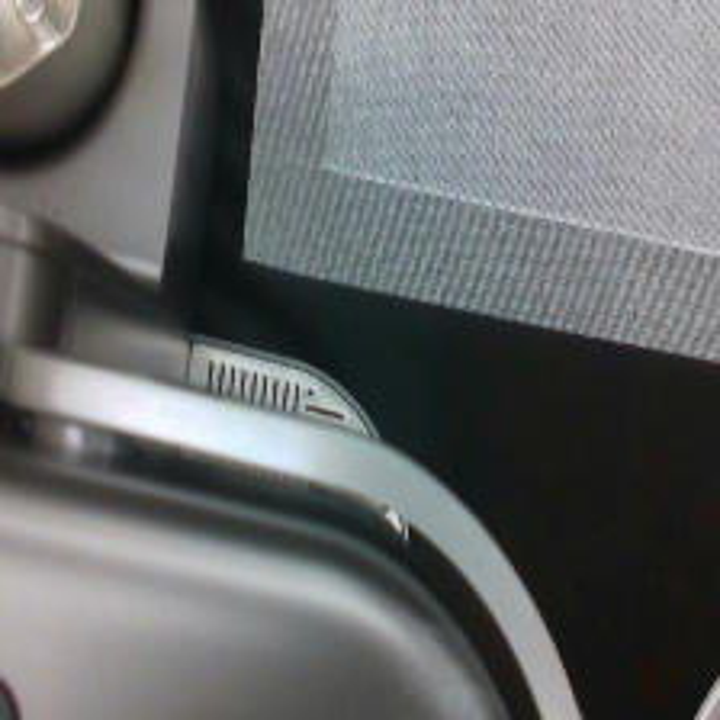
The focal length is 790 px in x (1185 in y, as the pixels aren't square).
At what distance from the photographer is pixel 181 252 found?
34.4cm

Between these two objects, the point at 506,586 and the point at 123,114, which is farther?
the point at 123,114

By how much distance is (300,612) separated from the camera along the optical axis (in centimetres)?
13.3

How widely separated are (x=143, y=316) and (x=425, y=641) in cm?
17.8

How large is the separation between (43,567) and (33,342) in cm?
5.5

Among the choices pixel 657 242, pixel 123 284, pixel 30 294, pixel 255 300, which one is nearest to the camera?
pixel 30 294

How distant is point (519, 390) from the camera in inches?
17.88

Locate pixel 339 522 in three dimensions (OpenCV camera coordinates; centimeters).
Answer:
(-0.6, 2.0, 14.5)

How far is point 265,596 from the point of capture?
0.133 m

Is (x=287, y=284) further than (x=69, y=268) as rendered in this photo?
Yes

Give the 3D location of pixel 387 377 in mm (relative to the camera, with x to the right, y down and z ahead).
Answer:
(9, 6, 445)

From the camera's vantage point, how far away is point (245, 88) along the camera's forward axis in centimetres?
44.0

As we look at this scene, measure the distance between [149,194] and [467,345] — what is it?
0.683 feet

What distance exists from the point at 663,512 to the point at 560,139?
0.512 feet

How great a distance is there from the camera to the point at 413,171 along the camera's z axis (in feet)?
1.481

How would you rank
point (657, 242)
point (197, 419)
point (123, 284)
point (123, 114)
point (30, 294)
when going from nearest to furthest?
1. point (197, 419)
2. point (30, 294)
3. point (123, 284)
4. point (123, 114)
5. point (657, 242)

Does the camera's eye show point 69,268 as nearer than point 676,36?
Yes

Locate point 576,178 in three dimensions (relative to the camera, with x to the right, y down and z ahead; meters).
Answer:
(0.120, -0.071, 0.462)

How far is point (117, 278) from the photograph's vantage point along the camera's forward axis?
24.2 centimetres

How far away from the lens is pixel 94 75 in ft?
0.965

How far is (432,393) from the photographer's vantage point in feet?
1.471

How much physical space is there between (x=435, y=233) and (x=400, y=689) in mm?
331
